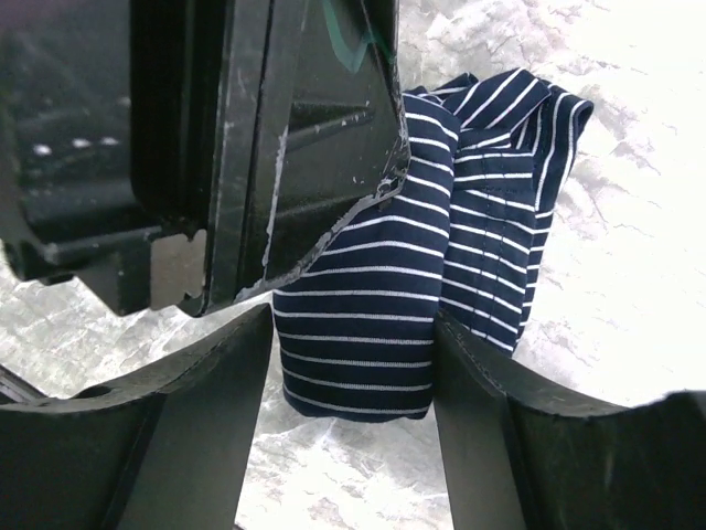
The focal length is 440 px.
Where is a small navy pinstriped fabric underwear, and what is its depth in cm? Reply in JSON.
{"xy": [457, 243], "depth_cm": 13.6}
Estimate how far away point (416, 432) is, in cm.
17.4
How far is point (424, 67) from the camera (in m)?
0.15
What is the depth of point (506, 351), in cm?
14.2
